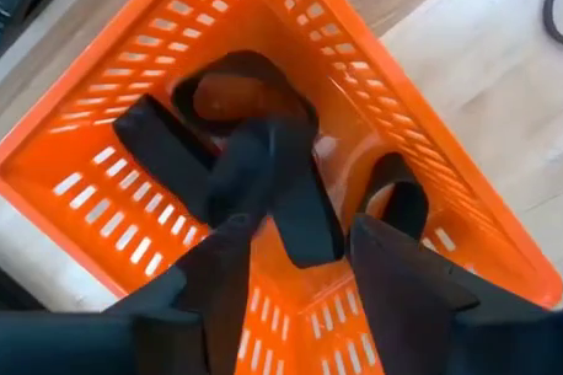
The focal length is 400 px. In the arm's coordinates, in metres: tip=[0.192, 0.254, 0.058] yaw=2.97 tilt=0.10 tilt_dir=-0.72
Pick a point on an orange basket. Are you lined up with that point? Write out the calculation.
Orange basket: pixel (46, 151)
Where the gripper would land: (306, 183)
Gap right in the picture ≈ -0.085 m
Gap up in the picture ≈ 0.017 m
Picture right, in the arm's axes = (cos(yaw), sin(yaw)) = (cos(2.97), sin(2.97)) = (-0.985, 0.171)
Picture up, in the arm's axes = (-sin(yaw), cos(yaw)) = (-0.171, -0.985)
Move = gap right × picture right + gap up × picture up = -0.085 × (-0.985, 0.171) + 0.017 × (-0.171, -0.985) = (0.081, -0.031) m
Goal = tip + move = (0.192, 0.254) + (0.081, -0.031) = (0.273, 0.223) m
Length of the move = √(0.081² + (-0.031)²) = 0.087 m
Lined up (within 0.02 m)? 0.087 ≥ 0.02, so no
